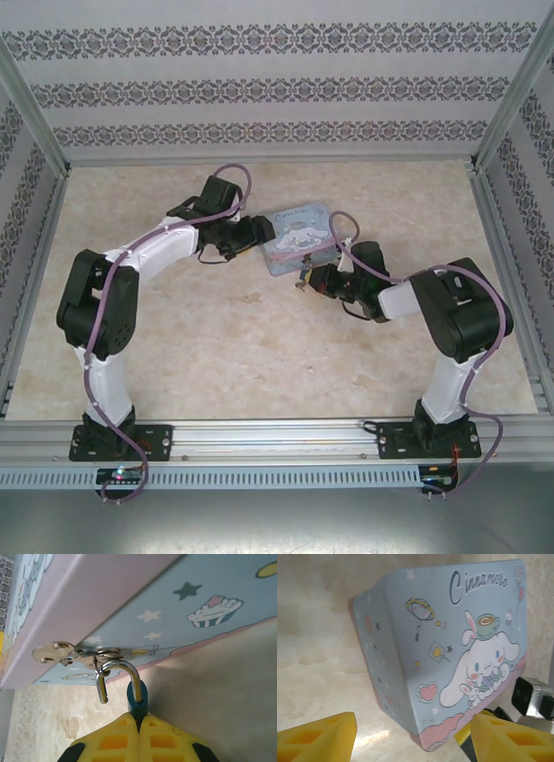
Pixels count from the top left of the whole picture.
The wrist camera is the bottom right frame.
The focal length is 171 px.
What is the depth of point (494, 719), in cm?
8.2
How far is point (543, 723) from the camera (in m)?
0.192
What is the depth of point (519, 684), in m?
0.224
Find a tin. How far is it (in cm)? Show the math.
Location: (450, 640)
Endpoints: (436, 566), (449, 737)
Apparent size = sqrt((449 - 436)**2 + (737 - 566)**2) = 171 px
Actual size ~ 12.6 cm
Distance from the camera = focal length * actual size / apparent size = 171 * 12.6 / 171 = 12.6 cm
